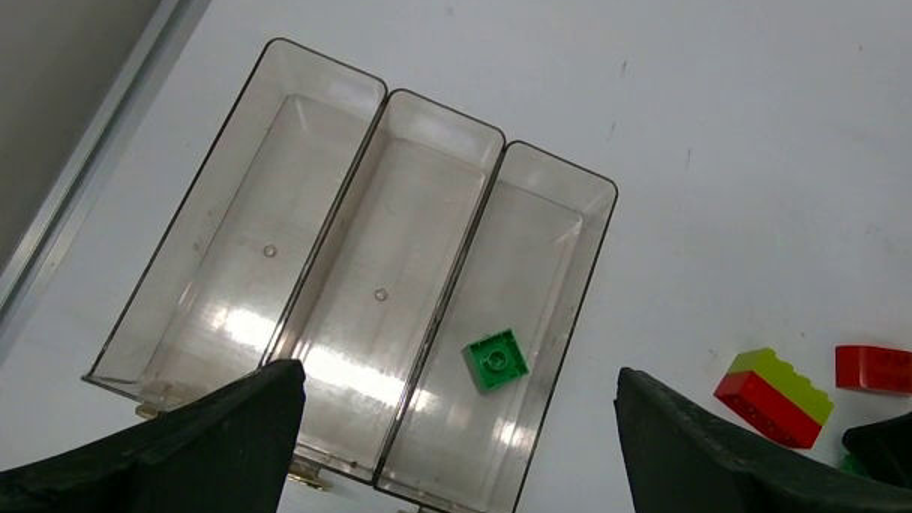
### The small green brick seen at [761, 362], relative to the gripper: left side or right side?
Pretty sure it's right.

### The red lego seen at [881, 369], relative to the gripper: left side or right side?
Pretty sure it's right.

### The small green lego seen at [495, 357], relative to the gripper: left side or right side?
Pretty sure it's right.

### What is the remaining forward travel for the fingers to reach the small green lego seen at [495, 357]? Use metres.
Around 0.141 metres forward.

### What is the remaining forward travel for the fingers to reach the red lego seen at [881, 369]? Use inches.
Approx. 6.3 inches.

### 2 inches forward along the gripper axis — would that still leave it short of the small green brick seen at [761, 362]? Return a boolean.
true

